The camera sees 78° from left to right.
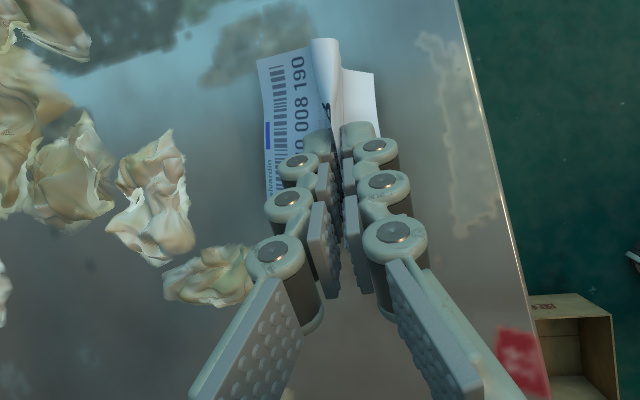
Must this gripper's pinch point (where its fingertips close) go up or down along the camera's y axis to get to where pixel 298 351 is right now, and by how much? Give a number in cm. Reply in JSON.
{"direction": "down", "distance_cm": 4.8}

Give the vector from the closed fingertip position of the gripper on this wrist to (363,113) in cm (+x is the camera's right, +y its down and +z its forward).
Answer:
(1.0, -2.7, 2.3)

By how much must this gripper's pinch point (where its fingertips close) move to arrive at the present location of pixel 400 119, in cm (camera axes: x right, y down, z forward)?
(3.2, -2.9, 4.9)

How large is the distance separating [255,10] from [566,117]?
3.062ft

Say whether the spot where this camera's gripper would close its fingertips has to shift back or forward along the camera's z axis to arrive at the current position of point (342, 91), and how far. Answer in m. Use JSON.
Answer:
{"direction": "forward", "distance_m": 0.019}

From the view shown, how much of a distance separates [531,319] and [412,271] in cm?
14.6

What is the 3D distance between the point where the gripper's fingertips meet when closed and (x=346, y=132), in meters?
0.014

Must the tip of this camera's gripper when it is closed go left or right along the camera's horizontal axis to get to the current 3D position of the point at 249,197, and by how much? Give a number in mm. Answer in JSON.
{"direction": "left", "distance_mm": 47}

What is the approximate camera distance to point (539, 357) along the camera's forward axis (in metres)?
0.193

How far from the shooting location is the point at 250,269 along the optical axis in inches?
3.67

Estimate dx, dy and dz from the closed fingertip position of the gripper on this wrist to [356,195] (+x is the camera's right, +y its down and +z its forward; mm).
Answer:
(2, 10, -38)

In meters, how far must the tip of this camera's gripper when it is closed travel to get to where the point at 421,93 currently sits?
0.075

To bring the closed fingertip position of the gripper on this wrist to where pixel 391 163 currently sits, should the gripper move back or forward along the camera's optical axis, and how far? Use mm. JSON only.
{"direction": "back", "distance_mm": 20}

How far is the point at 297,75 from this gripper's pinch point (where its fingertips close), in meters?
0.058

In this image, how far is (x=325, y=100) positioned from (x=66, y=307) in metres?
0.207

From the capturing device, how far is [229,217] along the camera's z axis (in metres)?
0.216

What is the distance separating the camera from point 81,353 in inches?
9.28

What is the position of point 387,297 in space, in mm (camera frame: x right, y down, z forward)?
(16, 23, 94)

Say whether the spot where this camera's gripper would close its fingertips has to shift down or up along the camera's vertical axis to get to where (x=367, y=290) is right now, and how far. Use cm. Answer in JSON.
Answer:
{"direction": "down", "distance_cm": 3.6}

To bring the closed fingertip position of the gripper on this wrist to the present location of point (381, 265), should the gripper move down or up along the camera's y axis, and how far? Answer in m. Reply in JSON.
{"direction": "down", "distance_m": 0.026}
